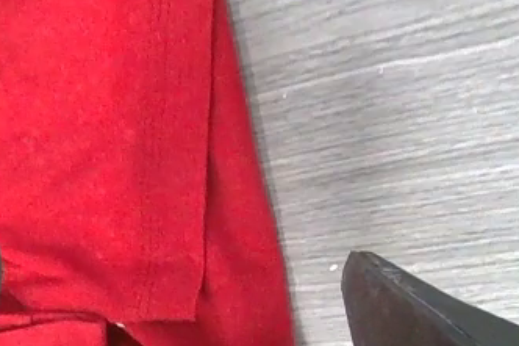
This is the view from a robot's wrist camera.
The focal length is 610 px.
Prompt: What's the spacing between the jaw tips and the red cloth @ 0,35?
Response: Approximately 0.146 m.

